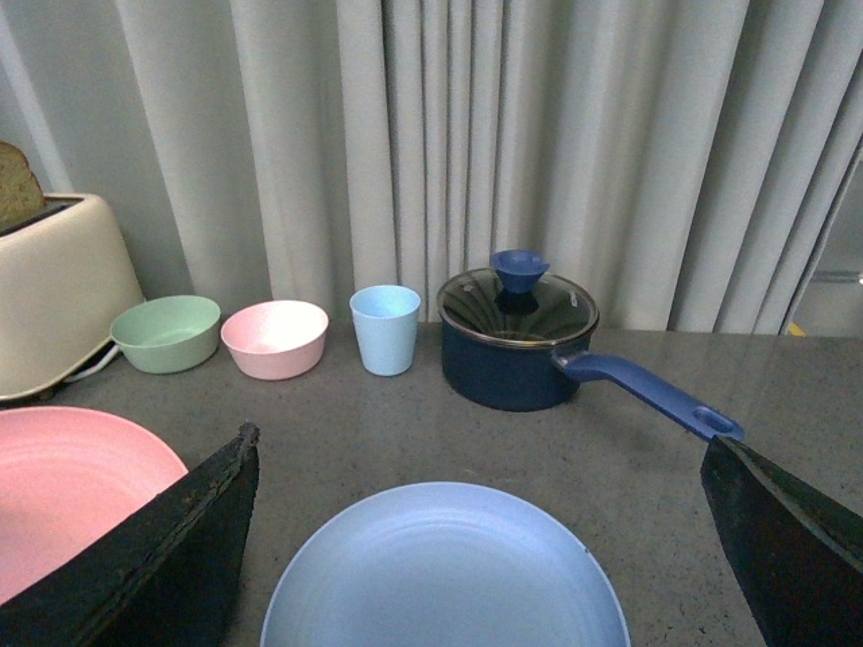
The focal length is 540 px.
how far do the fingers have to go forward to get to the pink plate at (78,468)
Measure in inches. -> Roughly 9.0 inches ahead of the tips.
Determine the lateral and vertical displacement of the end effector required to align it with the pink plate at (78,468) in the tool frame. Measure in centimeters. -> You'd move 28.6 centimeters left and 23.3 centimeters down.
